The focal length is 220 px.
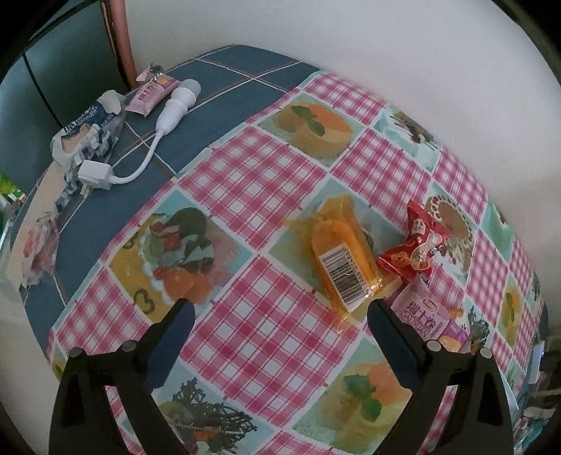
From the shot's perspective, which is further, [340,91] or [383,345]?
[340,91]

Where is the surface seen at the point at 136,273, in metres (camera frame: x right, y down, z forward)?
(-0.142, 0.033, 0.179)

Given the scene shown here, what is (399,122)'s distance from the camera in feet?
0.891

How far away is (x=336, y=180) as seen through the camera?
0.783 feet

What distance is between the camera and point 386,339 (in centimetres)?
8.1

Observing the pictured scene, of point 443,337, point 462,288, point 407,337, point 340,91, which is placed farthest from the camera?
point 340,91

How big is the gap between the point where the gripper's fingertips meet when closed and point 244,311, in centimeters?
6.5

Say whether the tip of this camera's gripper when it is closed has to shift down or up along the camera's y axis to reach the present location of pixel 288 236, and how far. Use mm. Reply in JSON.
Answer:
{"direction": "up", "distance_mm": 39}

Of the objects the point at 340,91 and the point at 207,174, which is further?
the point at 340,91

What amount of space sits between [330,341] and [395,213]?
16.5 cm

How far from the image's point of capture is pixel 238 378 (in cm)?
15.9

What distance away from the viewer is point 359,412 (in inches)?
6.02

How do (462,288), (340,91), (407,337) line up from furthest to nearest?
1. (340,91)
2. (462,288)
3. (407,337)

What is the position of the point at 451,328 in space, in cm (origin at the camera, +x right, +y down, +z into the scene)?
(16.1, 8.2, 14.2)

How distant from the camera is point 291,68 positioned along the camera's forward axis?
334 mm

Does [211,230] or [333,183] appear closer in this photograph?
[211,230]

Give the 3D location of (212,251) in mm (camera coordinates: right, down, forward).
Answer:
(-63, 10, 196)

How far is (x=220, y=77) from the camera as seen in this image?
0.305 m

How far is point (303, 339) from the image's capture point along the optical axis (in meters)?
0.177

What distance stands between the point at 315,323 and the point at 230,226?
0.122 meters

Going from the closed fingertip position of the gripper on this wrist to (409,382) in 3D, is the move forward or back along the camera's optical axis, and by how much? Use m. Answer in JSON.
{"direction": "back", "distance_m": 0.072}

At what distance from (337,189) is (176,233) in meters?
0.179

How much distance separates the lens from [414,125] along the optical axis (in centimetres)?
27.3

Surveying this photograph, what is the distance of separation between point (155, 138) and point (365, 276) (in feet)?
0.950

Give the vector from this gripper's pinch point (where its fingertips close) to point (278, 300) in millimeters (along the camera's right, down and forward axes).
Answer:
(-1, 19, 57)

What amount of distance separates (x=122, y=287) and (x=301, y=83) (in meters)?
0.389

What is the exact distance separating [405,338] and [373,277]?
9.0 cm
